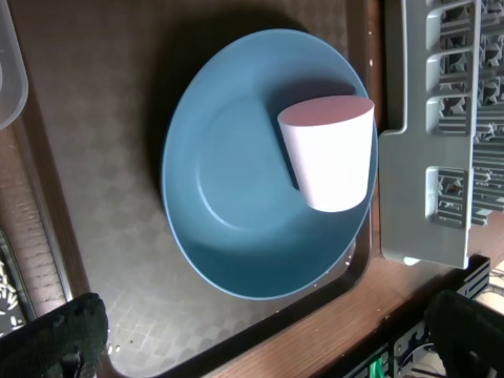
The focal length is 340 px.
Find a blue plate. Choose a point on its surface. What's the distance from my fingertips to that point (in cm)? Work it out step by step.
Where the fingertips would meet: pixel (261, 310), depth ≈ 9.5 cm
Blue plate: pixel (260, 245), depth ≈ 30.8 cm
Forward = object depth - fingertip depth = 30.8 - 9.5 = 21.3 cm
Right of the fingertips ≈ -0.3 cm
Down from the fingertips ≈ 1.6 cm
Straight-line distance = sqrt(forward^2 + right^2 + down^2) = sqrt(21.3^2 + (-0.3)^2 + 1.6^2) = 21.4 cm
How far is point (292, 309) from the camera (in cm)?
34.8
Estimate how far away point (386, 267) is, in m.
0.447
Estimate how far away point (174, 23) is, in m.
0.238
